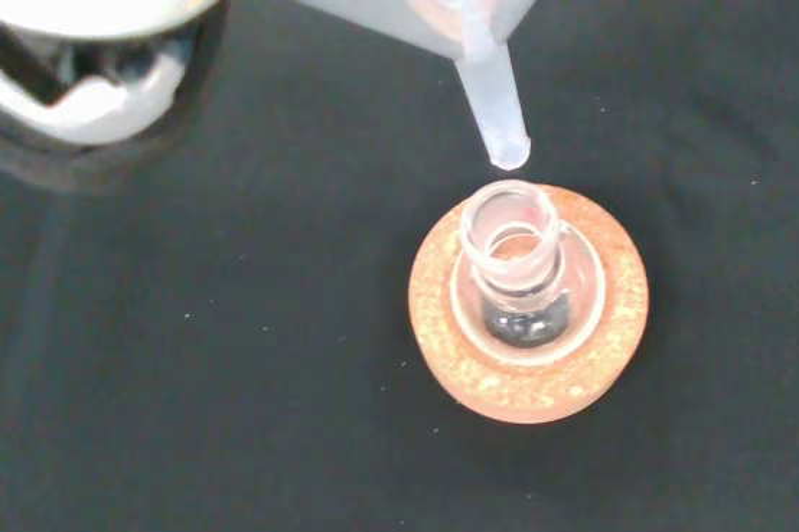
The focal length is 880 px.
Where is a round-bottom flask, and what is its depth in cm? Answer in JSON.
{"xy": [527, 289], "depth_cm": 24.6}
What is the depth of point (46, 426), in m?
0.311
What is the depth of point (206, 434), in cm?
30.8
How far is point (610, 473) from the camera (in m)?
0.299
